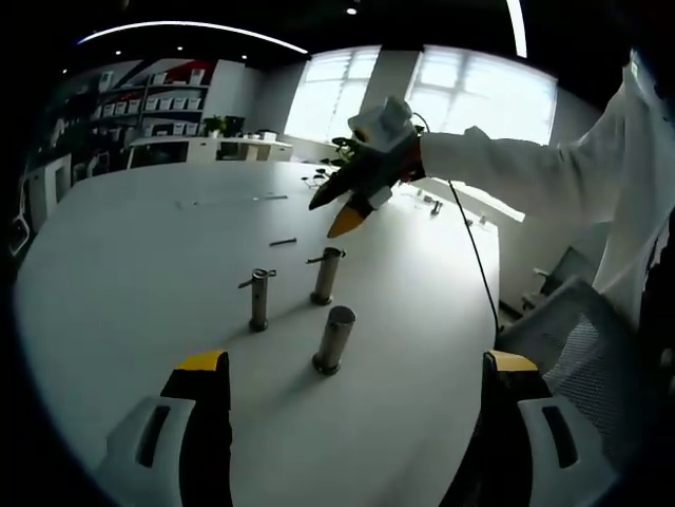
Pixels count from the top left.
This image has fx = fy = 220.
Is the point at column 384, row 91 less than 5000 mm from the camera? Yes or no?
yes
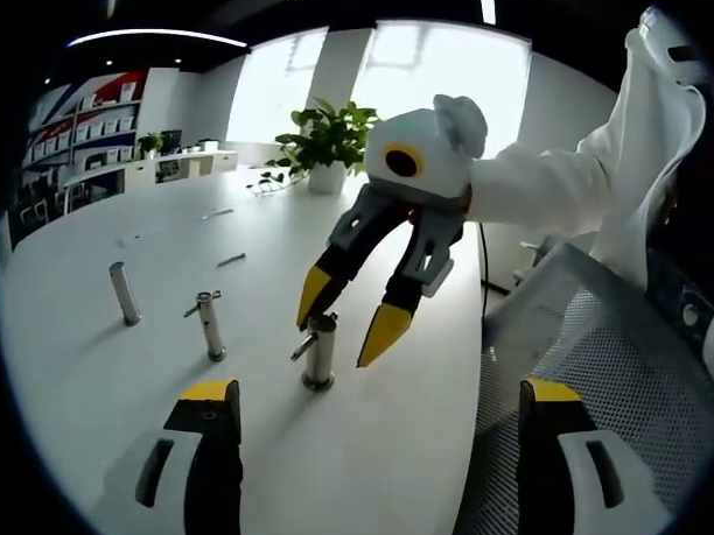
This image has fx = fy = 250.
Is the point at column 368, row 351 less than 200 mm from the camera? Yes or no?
yes
